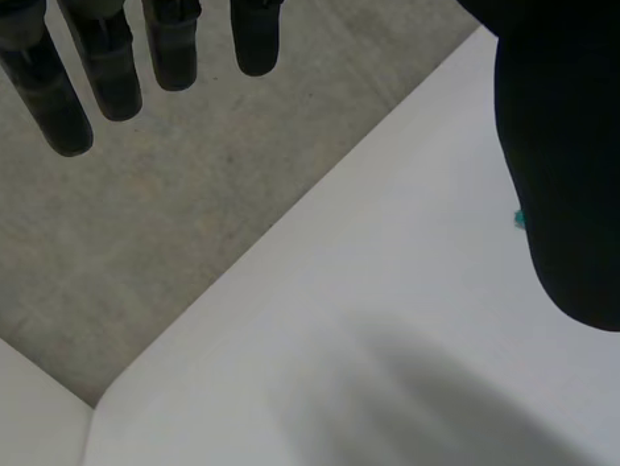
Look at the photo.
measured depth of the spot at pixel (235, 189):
66.3 cm
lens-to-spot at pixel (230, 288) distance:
61.1 cm
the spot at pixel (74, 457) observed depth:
52.0 cm
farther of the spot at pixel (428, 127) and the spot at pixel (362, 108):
the spot at pixel (362, 108)
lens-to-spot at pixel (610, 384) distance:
20.2 cm
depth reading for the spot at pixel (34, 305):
61.6 cm
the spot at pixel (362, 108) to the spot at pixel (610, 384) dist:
53.8 cm
